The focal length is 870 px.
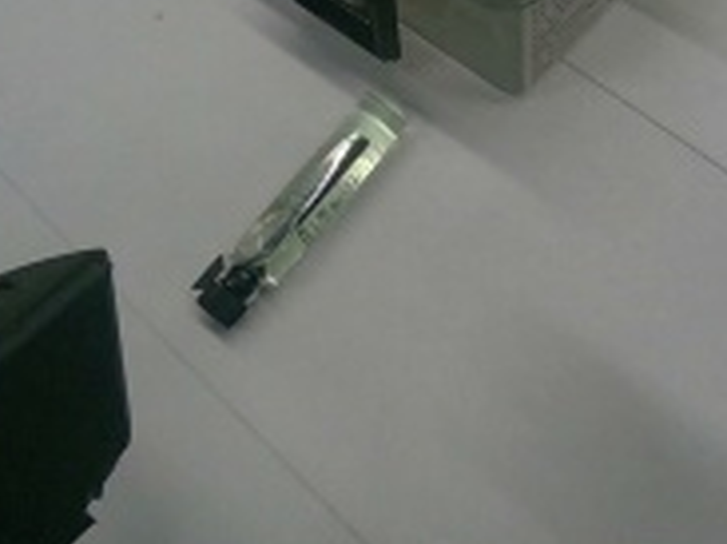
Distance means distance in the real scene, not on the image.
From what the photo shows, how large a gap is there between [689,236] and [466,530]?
6.5 cm

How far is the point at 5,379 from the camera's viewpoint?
0.07 metres

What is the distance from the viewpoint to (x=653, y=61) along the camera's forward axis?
165 millimetres

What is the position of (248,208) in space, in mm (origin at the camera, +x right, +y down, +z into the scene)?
(-22, -13, 171)

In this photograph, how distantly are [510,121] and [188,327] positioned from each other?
0.07 meters

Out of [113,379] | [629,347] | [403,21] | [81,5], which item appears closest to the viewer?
[113,379]

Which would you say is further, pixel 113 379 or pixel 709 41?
pixel 709 41

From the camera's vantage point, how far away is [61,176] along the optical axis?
0.18m

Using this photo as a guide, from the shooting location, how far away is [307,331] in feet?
0.52

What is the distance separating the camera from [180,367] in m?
0.16

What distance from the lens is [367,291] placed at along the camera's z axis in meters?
0.16

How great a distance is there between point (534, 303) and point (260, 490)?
5.7 cm

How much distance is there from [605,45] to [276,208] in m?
0.07

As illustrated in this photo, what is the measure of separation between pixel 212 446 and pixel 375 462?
2.9 centimetres

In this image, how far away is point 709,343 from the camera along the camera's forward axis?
0.473ft

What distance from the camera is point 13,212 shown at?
18.1 cm

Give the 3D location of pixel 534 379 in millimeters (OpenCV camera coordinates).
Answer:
(30, 18, 148)

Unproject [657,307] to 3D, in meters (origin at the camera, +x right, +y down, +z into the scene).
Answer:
(0.052, 0.006, 0.148)

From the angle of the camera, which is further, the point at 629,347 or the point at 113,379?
the point at 629,347

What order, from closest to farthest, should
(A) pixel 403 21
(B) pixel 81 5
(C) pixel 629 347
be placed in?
(C) pixel 629 347, (A) pixel 403 21, (B) pixel 81 5

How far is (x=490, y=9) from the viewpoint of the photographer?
0.454 feet

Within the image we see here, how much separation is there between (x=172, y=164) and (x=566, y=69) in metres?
0.08
